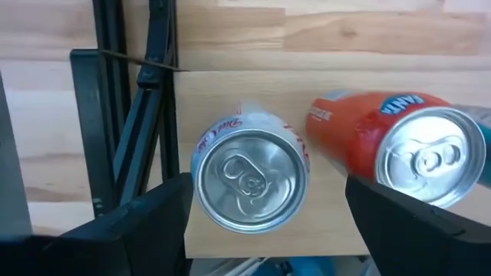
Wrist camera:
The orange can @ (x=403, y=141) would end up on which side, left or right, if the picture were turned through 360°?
Right.
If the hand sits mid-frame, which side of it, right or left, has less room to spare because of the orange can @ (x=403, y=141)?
Right.
